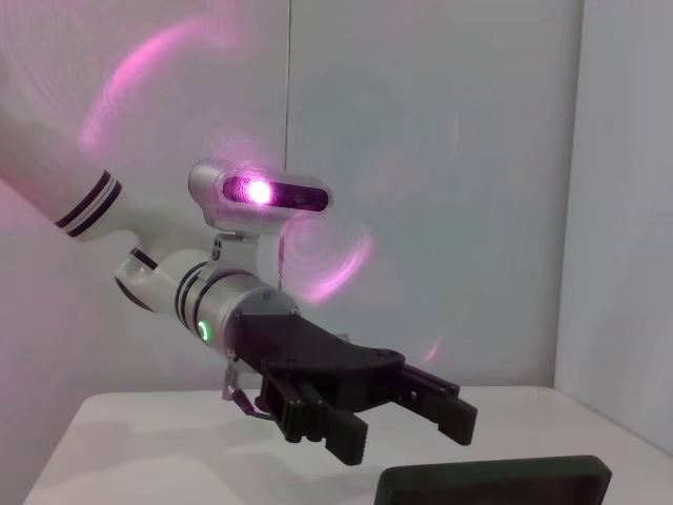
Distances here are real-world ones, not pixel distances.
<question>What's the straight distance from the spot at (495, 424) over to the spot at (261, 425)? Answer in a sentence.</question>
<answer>distance from the spot at (495, 424) to the spot at (261, 425) is roughly 266 mm</answer>
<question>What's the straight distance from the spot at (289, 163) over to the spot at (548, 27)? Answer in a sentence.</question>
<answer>distance from the spot at (289, 163) to the spot at (548, 27) is roughly 357 mm</answer>
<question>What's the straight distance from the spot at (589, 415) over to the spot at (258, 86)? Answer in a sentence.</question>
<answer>distance from the spot at (589, 415) to the spot at (258, 86) is roughly 552 mm</answer>
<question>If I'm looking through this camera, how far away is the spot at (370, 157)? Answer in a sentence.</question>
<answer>The estimated depth of the spot at (370, 157) from the camera is 770 mm.</answer>
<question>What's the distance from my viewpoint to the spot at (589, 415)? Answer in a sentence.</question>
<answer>Looking through the camera, the spot at (589, 415) is about 773 mm away.</answer>
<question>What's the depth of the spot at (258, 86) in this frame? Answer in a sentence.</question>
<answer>The distance between the lens and the spot at (258, 86) is 729 mm.</answer>
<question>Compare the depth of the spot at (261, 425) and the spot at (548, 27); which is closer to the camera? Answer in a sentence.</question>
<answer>Between the spot at (261, 425) and the spot at (548, 27), the one more in the foreground is the spot at (261, 425).</answer>
